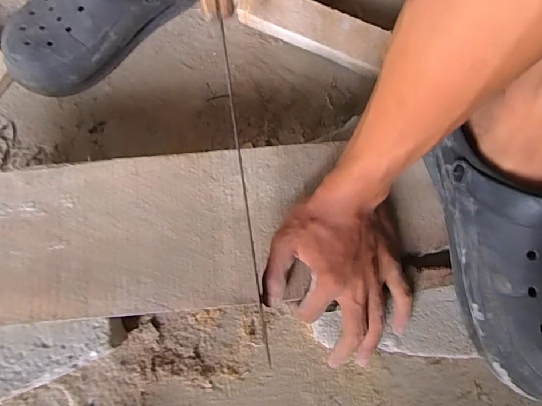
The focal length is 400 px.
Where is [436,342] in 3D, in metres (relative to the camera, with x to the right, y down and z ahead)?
(0.153, 0.128, 0.375)

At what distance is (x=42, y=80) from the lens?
0.452m

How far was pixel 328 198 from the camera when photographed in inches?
13.03

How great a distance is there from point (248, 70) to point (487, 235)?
0.340 meters

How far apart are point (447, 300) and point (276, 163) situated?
0.205 metres

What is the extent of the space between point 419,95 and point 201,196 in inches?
8.82

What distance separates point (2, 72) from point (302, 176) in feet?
1.275

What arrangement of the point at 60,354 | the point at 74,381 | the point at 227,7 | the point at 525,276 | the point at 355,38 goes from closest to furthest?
the point at 227,7
the point at 525,276
the point at 60,354
the point at 74,381
the point at 355,38

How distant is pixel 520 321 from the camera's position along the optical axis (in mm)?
298

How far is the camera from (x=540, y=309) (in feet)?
0.966

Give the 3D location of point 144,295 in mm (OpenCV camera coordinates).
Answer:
(-112, 81, 362)

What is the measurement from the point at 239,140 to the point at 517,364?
345 mm

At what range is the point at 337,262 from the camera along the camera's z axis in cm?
33.1

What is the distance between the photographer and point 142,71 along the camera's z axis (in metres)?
0.509

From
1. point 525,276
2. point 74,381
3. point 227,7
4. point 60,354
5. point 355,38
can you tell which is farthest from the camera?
point 355,38

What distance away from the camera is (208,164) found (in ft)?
1.265

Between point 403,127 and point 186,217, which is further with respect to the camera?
point 186,217

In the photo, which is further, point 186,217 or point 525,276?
point 186,217

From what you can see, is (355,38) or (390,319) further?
(355,38)

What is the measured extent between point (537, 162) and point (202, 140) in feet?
1.115

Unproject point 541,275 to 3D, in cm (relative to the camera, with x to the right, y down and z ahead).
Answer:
(19.9, 5.3, 29.8)

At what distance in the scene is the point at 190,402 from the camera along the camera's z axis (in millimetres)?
419

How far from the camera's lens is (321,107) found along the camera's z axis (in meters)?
0.494
